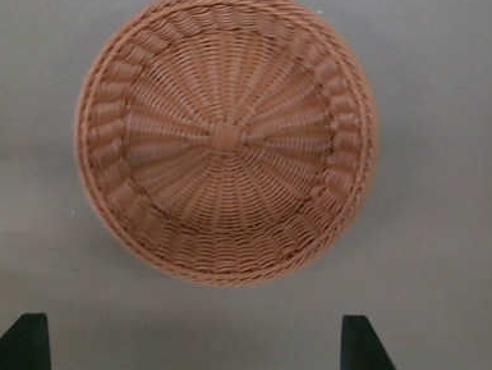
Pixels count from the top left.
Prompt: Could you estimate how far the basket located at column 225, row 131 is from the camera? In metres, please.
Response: Close to 0.521 metres.

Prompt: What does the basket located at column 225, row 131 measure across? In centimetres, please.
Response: roughly 28.9 centimetres

